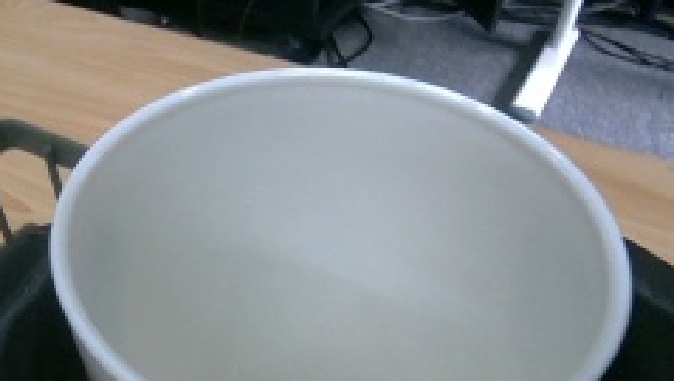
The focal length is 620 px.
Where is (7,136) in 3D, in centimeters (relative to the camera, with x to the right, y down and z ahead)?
(-9.8, -1.6, 17.1)

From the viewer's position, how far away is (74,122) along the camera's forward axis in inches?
13.75

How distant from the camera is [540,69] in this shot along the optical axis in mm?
1636

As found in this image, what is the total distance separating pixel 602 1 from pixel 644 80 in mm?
368

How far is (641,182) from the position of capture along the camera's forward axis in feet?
1.114

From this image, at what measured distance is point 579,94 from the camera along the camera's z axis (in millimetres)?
1592

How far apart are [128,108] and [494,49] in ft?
5.005

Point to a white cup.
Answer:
[334,300]

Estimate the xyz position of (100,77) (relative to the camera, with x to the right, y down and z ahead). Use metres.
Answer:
(-0.156, -0.074, 0.391)

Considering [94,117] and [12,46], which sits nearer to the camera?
[94,117]

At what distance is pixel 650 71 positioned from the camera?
66.77 inches

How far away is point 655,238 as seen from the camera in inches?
12.06

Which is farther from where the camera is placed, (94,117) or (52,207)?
(94,117)

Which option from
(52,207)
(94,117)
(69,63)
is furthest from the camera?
(69,63)

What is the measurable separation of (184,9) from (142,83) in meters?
1.024

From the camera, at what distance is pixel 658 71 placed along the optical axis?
5.571 ft

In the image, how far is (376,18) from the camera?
6.098 feet

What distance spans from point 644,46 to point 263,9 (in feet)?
3.504
